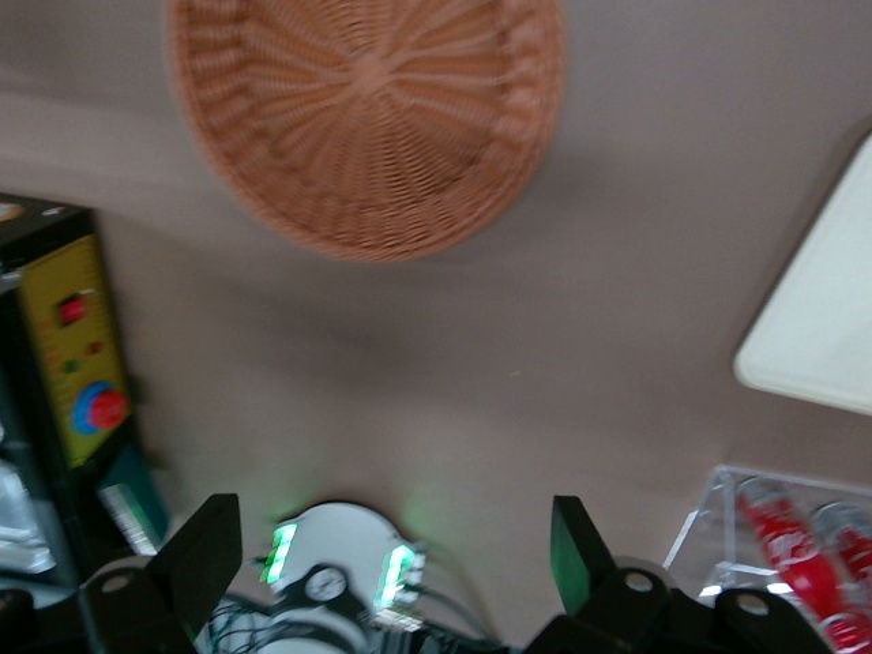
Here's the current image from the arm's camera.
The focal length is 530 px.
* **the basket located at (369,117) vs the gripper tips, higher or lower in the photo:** higher
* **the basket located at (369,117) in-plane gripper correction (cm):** left by 4.4, then up by 18.4
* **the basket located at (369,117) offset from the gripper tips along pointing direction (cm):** 31.2
